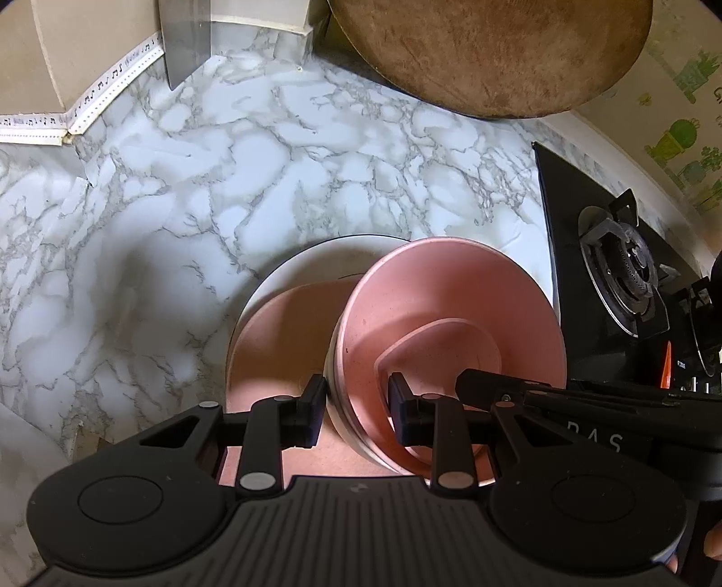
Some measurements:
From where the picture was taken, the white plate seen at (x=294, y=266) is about 21 cm away.
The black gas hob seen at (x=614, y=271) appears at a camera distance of 34 cm.
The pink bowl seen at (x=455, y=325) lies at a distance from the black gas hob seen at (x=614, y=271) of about 33 cm.
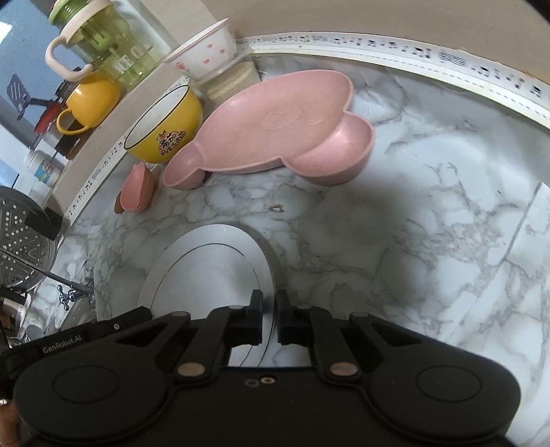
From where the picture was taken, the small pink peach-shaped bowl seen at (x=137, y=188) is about 34 cm away.
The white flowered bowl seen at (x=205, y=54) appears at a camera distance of 27 cm.
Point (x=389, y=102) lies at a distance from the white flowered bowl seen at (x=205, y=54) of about 23 cm.
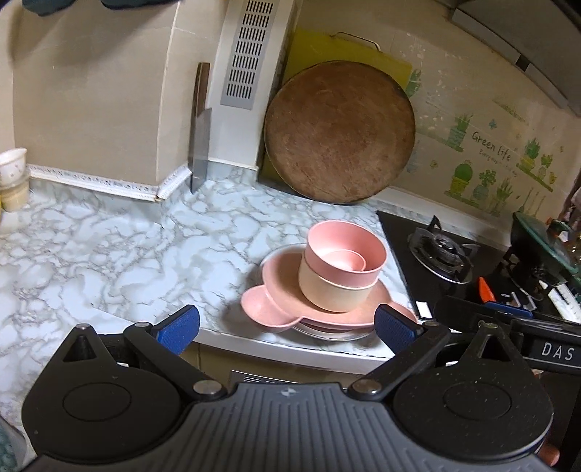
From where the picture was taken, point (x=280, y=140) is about 61 cm away.
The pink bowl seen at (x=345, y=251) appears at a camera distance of 39 cm.
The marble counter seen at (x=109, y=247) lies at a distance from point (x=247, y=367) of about 30 cm.
